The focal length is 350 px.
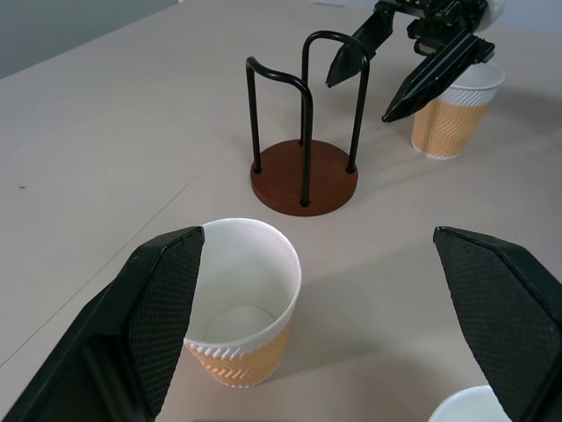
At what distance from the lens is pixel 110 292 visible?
0.213 feet

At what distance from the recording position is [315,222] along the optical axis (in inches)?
12.16

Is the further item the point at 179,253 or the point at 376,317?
the point at 376,317

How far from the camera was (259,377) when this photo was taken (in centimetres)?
20.7

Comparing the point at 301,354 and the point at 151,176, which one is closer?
the point at 301,354

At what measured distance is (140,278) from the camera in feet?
0.223

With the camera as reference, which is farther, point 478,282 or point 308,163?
point 308,163

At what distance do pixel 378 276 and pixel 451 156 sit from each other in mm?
171

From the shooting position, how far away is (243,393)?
0.714 feet

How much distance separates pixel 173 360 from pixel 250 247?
0.126m

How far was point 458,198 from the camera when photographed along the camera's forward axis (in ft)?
1.056

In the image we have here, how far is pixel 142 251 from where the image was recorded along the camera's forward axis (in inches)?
3.04

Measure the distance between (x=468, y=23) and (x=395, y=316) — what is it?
0.219m

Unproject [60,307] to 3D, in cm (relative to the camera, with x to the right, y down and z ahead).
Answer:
(-17.0, 7.3, 26.4)

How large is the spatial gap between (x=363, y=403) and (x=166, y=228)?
211 millimetres

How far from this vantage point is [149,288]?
67 mm

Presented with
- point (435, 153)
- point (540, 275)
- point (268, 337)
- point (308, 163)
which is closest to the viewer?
point (540, 275)

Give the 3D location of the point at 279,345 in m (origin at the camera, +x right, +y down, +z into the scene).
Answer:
(-0.001, 0.073, 0.189)

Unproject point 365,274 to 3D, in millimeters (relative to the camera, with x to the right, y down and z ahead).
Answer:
(66, 49, 271)

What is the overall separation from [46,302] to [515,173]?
1.433 ft

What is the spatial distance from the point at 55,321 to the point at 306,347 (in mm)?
187

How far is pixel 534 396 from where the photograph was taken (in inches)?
2.52

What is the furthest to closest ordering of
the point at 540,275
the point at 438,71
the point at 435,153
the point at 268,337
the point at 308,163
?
the point at 435,153, the point at 308,163, the point at 438,71, the point at 268,337, the point at 540,275
